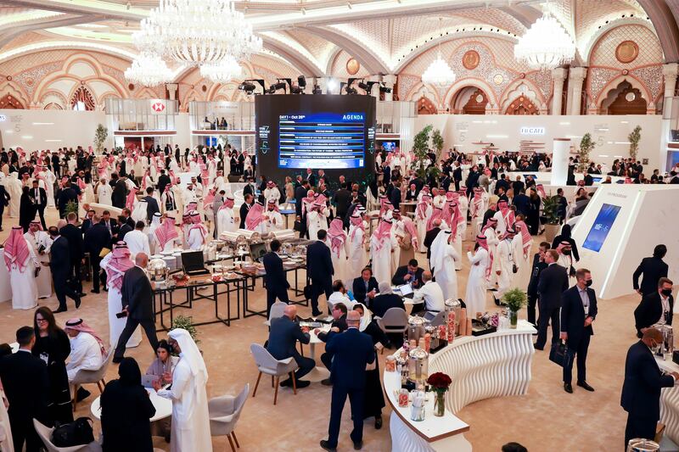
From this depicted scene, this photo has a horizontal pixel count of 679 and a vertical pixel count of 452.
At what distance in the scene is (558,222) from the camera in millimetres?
13195

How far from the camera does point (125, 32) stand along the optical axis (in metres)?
30.4

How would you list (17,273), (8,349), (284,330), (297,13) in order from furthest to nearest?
(297,13) > (17,273) > (284,330) > (8,349)

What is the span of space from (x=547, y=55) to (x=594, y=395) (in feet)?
36.1

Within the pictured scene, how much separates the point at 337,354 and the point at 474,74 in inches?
915

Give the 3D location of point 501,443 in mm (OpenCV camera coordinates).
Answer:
(1450, 1949, 5613)

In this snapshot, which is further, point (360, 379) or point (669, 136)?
point (669, 136)

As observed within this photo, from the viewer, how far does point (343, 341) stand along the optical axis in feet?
17.2

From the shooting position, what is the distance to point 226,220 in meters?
12.0

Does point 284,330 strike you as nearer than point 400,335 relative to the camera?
Yes

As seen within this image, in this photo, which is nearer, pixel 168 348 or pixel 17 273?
pixel 168 348

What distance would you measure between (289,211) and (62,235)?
5.68 metres

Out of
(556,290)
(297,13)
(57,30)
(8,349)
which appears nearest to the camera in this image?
(8,349)

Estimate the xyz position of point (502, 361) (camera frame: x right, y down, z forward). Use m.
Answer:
(1.66, 1.39, 6.40)

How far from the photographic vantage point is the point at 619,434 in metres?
5.79

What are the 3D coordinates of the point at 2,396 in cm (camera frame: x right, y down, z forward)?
(-244, 123, 452)

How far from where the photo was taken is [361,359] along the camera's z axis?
525cm

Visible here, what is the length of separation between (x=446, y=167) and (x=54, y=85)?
22.5 m

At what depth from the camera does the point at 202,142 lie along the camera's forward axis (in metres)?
29.8

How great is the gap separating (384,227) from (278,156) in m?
8.69

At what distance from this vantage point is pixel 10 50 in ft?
95.9

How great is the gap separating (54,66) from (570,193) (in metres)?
26.2

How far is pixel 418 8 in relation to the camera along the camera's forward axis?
21.0 meters
